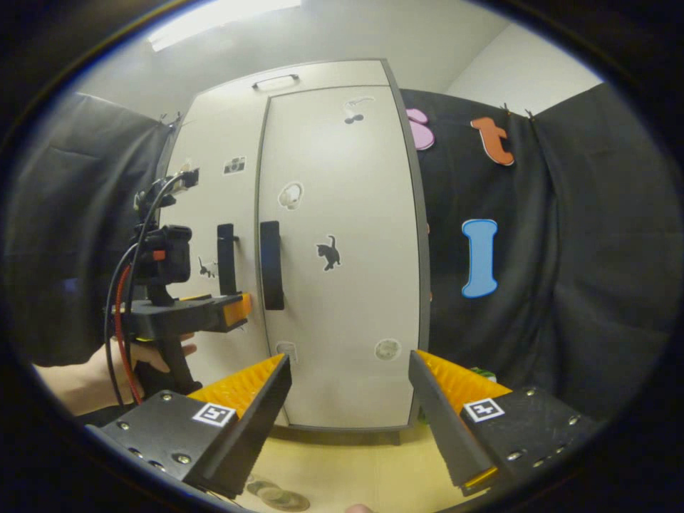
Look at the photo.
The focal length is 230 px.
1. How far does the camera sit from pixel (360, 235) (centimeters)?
Its depth is about 34.3 centimeters.
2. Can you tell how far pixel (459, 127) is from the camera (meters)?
It's about 0.667 meters away.
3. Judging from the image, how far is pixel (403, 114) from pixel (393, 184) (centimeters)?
I'd say 17.6 centimeters.
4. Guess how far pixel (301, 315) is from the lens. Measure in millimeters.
Pixel (301, 315) sits about 356 millimeters away.
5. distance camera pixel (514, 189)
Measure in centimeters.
Approximately 66.0 centimeters.
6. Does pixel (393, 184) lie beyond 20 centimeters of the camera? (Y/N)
Y.
